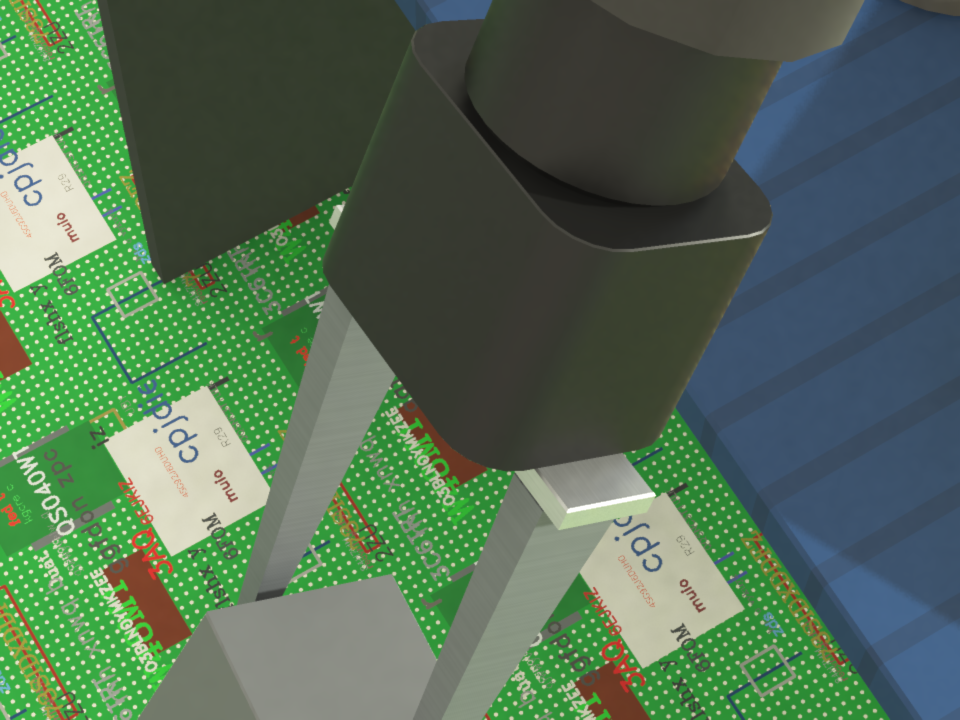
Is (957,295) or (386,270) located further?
(957,295)

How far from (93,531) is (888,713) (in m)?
1.077

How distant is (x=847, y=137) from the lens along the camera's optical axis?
45.25 inches

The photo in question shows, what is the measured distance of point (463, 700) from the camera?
0.615 m

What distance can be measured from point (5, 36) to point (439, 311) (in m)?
1.726

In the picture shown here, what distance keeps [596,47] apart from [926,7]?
676mm

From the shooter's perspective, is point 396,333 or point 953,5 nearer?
point 396,333

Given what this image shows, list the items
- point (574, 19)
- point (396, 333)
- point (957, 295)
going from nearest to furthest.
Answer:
point (574, 19)
point (396, 333)
point (957, 295)

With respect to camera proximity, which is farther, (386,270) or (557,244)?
(386,270)

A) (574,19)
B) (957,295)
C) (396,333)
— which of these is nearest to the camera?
(574,19)

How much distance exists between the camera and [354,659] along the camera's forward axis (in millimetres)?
662

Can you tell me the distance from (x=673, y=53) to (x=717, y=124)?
0.072 ft

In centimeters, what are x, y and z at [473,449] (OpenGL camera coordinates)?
(-0.1, -1.8, -56.2)

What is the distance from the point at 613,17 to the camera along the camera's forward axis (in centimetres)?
51.5

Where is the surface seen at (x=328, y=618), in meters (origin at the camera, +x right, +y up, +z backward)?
(-0.036, -0.062, -0.667)

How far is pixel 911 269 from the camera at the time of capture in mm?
1125

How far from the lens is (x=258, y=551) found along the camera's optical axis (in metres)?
0.672

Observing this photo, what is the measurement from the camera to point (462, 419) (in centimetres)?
56.1

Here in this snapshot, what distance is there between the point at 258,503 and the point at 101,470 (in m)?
0.120

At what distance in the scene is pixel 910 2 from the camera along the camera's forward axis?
117.0 cm

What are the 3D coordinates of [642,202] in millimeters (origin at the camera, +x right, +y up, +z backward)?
(31, 30, -540)

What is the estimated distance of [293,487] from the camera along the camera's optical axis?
65.3 centimetres

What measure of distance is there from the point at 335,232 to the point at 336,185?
157.7 centimetres
